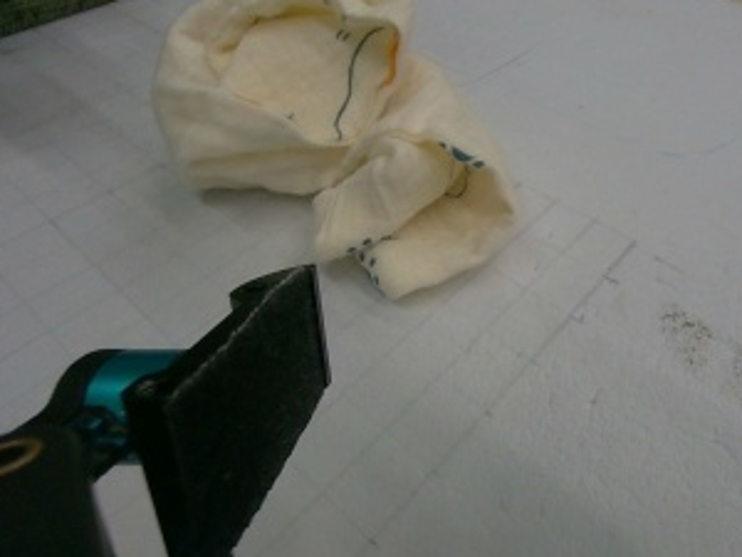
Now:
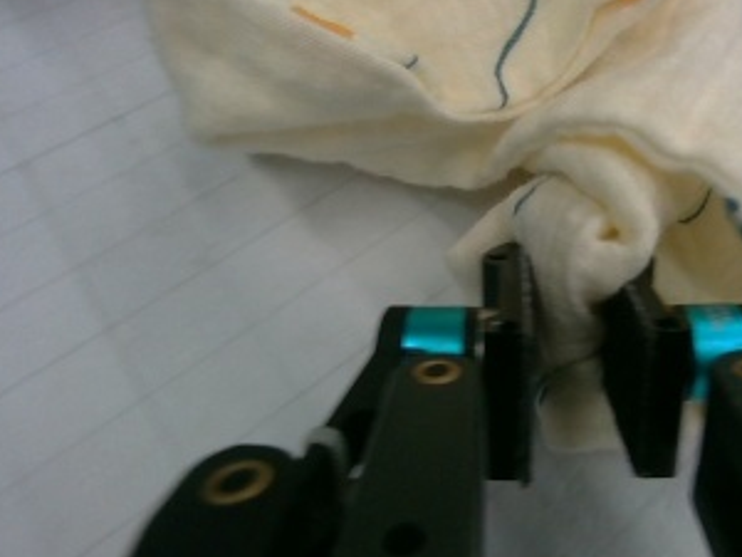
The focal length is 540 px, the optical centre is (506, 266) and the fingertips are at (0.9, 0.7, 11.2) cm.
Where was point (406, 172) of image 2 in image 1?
[296, 186]
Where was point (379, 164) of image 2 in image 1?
[280, 183]
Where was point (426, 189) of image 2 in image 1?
[307, 197]
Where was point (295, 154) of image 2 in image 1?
[232, 181]
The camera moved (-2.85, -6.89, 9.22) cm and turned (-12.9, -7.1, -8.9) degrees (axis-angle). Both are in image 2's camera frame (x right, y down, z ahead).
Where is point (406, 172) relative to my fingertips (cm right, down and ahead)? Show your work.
Match in image 1: (296, 186)
Lens distortion: small
Without the rotation = (296, 186) rotated by (12.9, 7.1, 8.9) degrees = (383, 33)
Disparity in y = 33 - 172 = -139 px
Pixels from centre = 33 - 266 = -233 px
Depth = (focal length * move down - pixels from centre * move ahead) / disparity = (540 * (-6.89) - (-233) * 9.22) / (-139) = (-3720.6 - (-2148.26)) / (-139) = -1572.34 / (-139) = 11.3 cm
Right of the camera = (x - centre x) * depth / focal length = (406 - 506) * 11.3 / 540 = -2.1 cm
Down from the camera = (y - centre y) * depth / focal length = (172 - 266) * 11.3 / 540 = -2.0 cm
From the fingertips = (right, down, depth) - fingertips = (-2.1, -2.0, 11.3) - (0.9, 0.7, 11.2) = (-3.0, -2.7, 0.1) cm
Between the fingers? no
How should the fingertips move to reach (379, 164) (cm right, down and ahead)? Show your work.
Match in image 1: (280, 183)
Lens distortion: small
Without the rotation = (280, 183) rotated by (12.9, 7.1, 8.9) degrees = (368, 28)
Disparity in y = 28 - 164 = -136 px
Pixels from centre = 28 - 266 = -238 px
Depth = (focal length * move down - pixels from centre * move ahead) / disparity = (540 * (-6.89) - (-238) * 9.22) / (-136) = (-3720.6 - (-2194.36)) / (-136) = -1526.24 / (-136) = 11.2 cm
Right of the camera = (x - centre x) * depth / focal length = (379 - 506) * 11.2 / 540 = -2.6 cm
Down from the camera = (y - centre y) * depth / focal length = (164 - 266) * 11.2 / 540 = -2.1 cm
From the fingertips = (right, down, depth) - fingertips = (-2.6, -2.1, 11.2) - (0.9, 0.7, 11.2) = (-3.5, -2.8, 0.0) cm
Between the fingers? no
